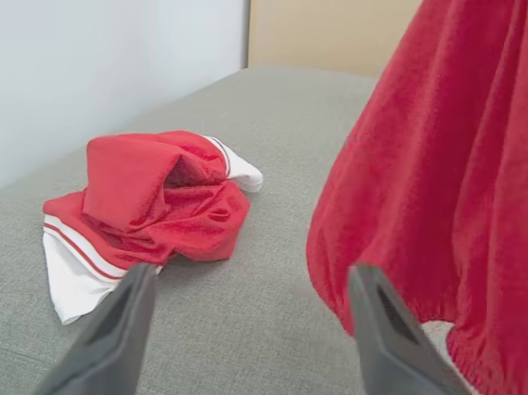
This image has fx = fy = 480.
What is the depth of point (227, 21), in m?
1.305
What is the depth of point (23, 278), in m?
0.403
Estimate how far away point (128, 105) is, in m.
0.963
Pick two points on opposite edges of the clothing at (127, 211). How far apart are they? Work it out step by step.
Actual span ≈ 20.4 cm
Edges: (44, 246), (247, 163)
Apparent span = √((247 - 44)² + (246 - 163)²) = 219 px
